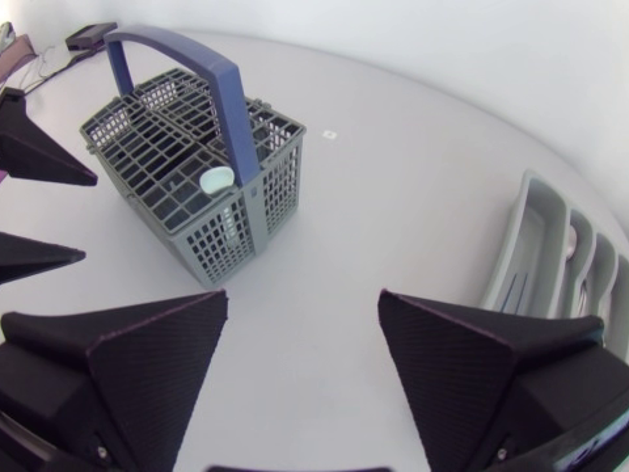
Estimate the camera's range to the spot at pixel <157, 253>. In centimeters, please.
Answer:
About 30.6 cm
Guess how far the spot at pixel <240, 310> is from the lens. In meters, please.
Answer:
About 0.284 m
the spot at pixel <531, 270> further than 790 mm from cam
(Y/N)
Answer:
N
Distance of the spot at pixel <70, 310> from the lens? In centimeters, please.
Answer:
About 25.7 cm
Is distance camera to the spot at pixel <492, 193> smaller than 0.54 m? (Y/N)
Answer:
Y
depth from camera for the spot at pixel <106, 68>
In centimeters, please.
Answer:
About 54.3 cm
